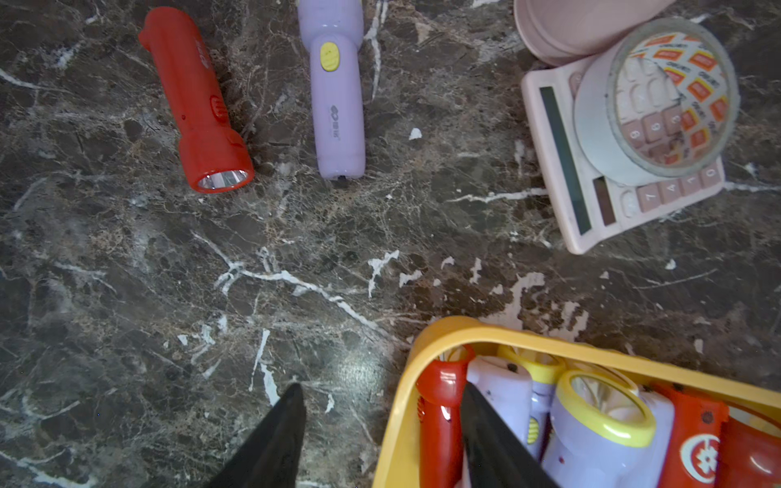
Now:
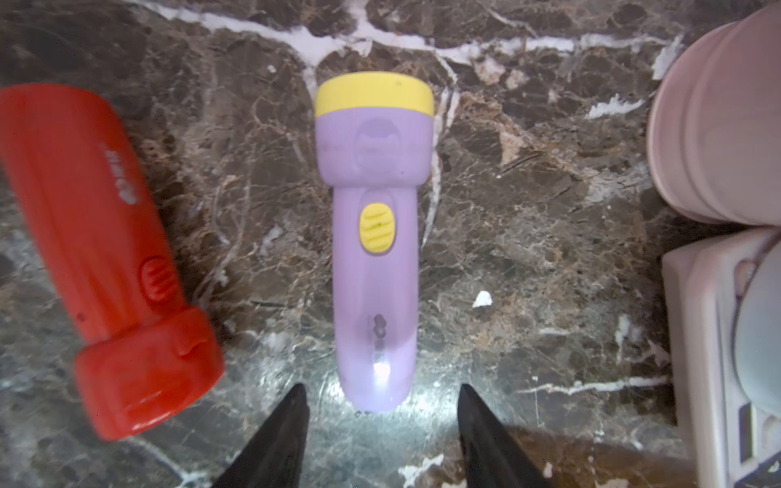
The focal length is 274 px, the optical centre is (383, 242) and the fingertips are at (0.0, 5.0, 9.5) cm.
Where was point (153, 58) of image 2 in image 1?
[216, 4]
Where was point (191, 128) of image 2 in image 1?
[235, 40]
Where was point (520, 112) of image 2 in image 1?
[426, 9]
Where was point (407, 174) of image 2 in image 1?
[342, 23]
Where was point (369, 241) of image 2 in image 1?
[325, 62]
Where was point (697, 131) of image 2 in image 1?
out of view
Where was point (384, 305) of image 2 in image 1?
[336, 101]
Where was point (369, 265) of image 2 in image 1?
[327, 77]
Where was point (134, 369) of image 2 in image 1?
[209, 144]
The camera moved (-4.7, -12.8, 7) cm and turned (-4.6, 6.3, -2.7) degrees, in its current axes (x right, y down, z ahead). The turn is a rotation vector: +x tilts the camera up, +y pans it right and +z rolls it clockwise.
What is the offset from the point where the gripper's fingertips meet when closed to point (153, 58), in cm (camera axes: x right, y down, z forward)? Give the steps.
In image 1: (216, 4)
Lens distortion: small, but non-square pixels can throw off triangulation
Estimated depth ≈ 12.0 cm
Right of the camera ≈ -10.1 cm
Down from the camera ≈ -7.6 cm
Offset = (right, down, depth) − fingertips = (-10.1, -7.6, 12.0) − (0.0, 5.0, 9.5) = (-10.1, -12.6, 2.5) cm
Between the fingers? no
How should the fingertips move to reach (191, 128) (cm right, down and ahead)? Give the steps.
In image 1: (235, 40)
Lens distortion: small, but non-square pixels can throw off triangulation
Estimated depth ≈ 12.5 cm
Right of the camera ≈ -8.8 cm
Down from the camera ≈ -4.9 cm
Offset = (right, down, depth) − fingertips = (-8.8, -4.9, 12.5) − (0.0, 5.0, 9.5) = (-8.8, -9.9, 3.0) cm
Between the fingers? no
